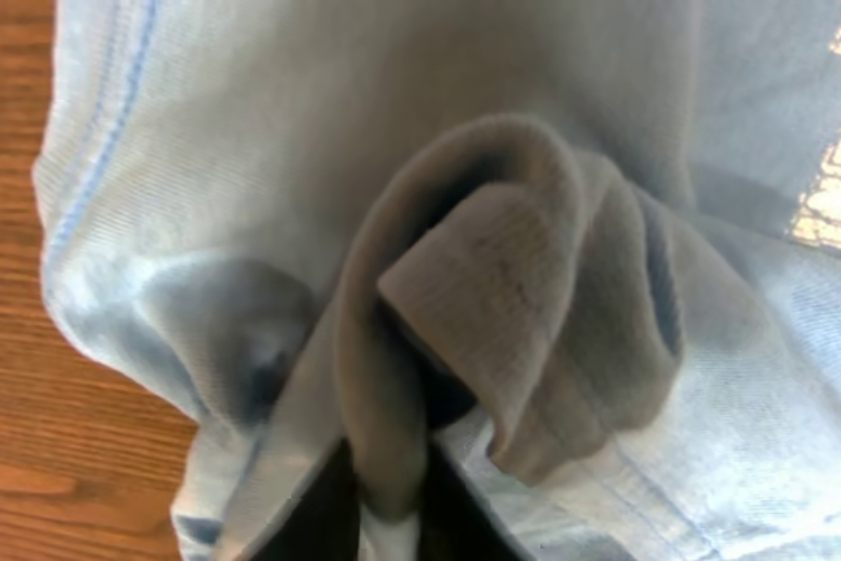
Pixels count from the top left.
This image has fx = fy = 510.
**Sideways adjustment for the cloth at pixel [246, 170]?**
Left: 2.8 centimetres.

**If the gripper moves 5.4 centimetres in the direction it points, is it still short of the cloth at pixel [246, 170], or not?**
No.

